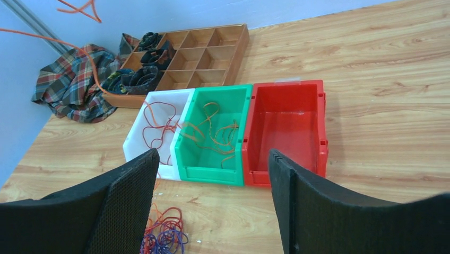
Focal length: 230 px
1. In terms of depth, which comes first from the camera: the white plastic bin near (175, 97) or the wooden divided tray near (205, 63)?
white plastic bin
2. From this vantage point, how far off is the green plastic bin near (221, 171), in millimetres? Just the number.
383
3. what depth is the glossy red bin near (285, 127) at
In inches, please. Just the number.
17.3
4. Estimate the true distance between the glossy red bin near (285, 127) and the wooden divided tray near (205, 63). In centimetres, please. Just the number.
28.1
